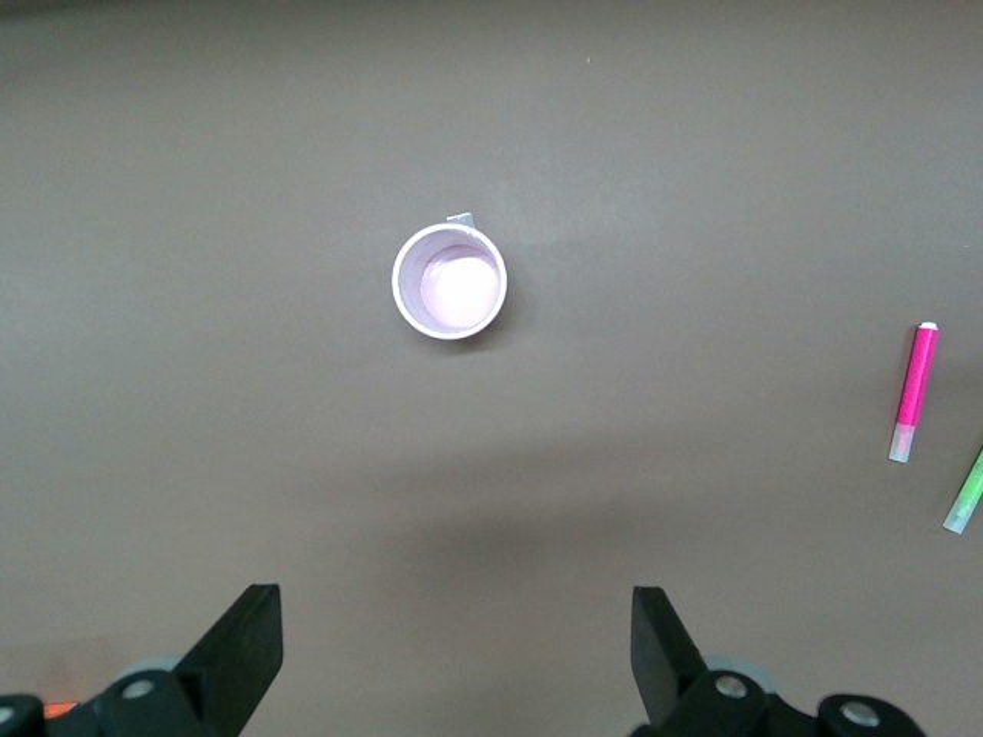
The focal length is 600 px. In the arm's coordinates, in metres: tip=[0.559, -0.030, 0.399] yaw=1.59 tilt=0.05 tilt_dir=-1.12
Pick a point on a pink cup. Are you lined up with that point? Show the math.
Pink cup: at (447, 283)
Where the gripper would land: (505, 394)
Offset right in the image ≈ -0.050 m
Offset up in the image ≈ 0.105 m
Image right, in the arm's axes = (cos(yaw), sin(yaw)) = (cos(1.59), sin(1.59)) = (-0.019, 1.000)
Image up, in the arm's axes = (-sin(yaw), cos(yaw)) = (-1.000, -0.019)
Move = offset right · image right + offset up · image up = -0.050 · (-0.019, 1.000) + 0.105 · (-1.000, -0.019) = (-0.104, -0.052) m
New position = tip + move = (0.559, -0.030) + (-0.104, -0.052) = (0.455, -0.082) m
Length of the move = √((-0.104)² + (-0.052)²) = 0.116 m
Lined up (within 0.02 m)? 0.116 ≥ 0.02, so no
